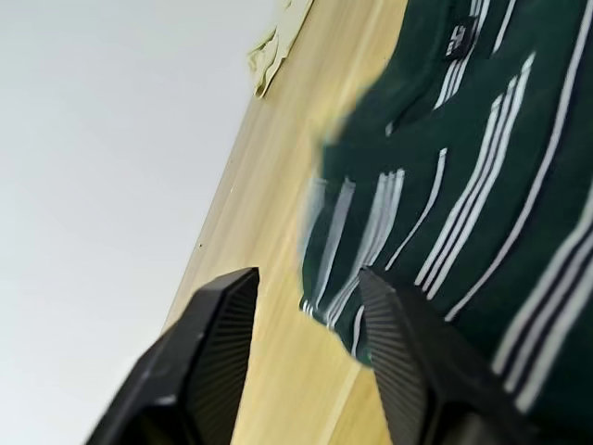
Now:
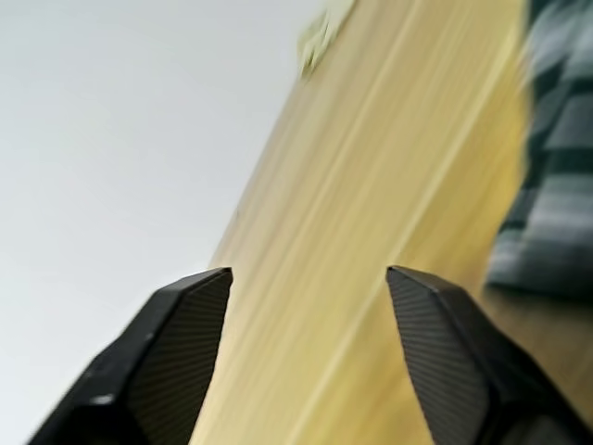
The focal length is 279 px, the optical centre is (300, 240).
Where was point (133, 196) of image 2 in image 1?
[86, 231]
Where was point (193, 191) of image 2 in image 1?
[152, 219]
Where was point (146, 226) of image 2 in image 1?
[104, 261]
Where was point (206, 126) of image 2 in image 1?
[160, 151]
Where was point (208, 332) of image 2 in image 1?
on the gripper
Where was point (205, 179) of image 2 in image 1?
[164, 205]
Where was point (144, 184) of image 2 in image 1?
[97, 218]
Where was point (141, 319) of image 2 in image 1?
on the gripper
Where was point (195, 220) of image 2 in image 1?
[158, 249]
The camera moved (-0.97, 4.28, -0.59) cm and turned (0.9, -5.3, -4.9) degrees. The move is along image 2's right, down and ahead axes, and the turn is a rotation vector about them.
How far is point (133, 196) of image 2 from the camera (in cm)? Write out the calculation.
Same point in image 1: (86, 231)
Lens distortion: small
Corrected for the turn = (86, 231) rotated by (-0.9, 5.3, 4.9) degrees = (126, 220)
Disparity in y = 220 - 196 = 24 px
Pixels from centre = 220 - 240 = -20 px
Depth = (focal length × move down - pixels from centre × move ahead) / disparity = (279 × 4.28 - (-20) × (-0.59)) / 24 = (1194.12 - 11.8) / 24 = 1182.32 / 24 = 49.3 cm
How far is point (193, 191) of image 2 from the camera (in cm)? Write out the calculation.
Same point in image 1: (152, 219)
Lens distortion: small
Corrected for the turn = (152, 219) rotated by (-0.9, 5.3, 4.9) degrees = (186, 213)
Disparity in y = 213 - 191 = 22 px
Pixels from centre = 213 - 240 = -27 px
Depth = (focal length × move down - pixels from centre × move ahead) / disparity = (279 × 4.28 - (-27) × (-0.59)) / 22 = (1194.12 - 15.93) / 22 = 1178.19 / 22 = 53.6 cm
